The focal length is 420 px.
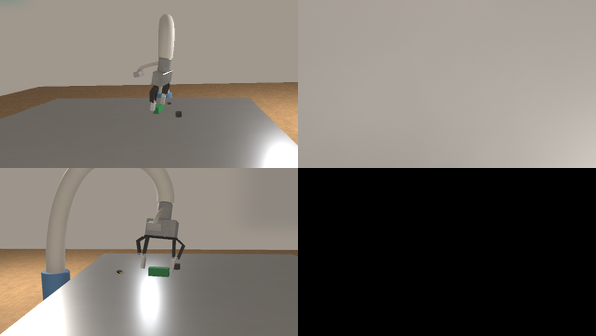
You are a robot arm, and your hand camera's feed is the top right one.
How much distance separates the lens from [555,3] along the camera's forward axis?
0.17 m

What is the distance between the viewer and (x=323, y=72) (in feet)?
0.51

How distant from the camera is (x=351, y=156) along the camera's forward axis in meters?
0.16

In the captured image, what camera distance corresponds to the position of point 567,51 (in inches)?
6.64

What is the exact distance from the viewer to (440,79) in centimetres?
16.2

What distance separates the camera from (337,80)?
6.14 inches

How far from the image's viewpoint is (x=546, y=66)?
0.552 ft

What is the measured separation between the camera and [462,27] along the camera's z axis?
0.16 m
